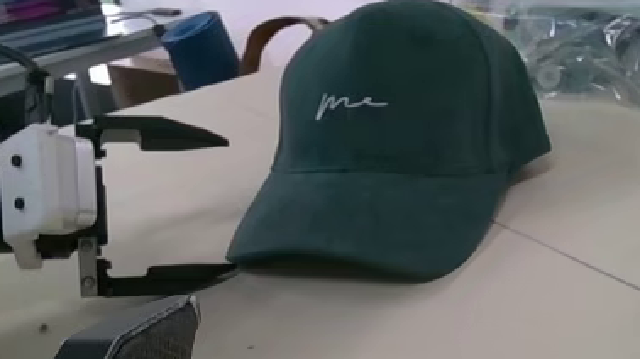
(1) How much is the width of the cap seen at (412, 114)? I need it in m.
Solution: 0.164 meters.
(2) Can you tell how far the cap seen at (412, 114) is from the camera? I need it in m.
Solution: 0.432 meters.
